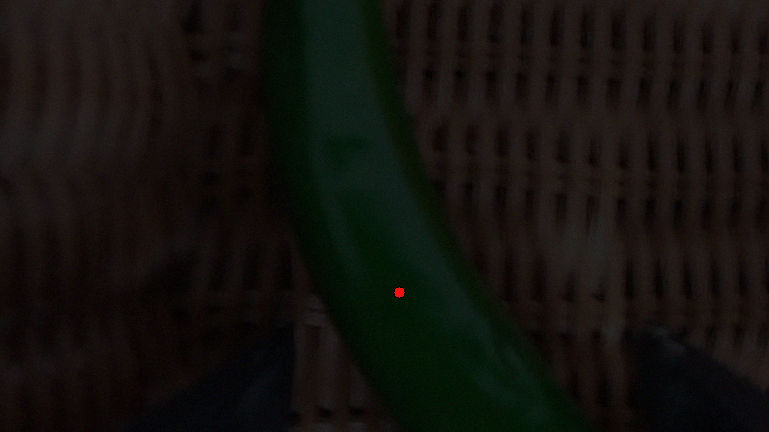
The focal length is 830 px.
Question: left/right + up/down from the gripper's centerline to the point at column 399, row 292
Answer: 1.1 cm left, 1.6 cm up

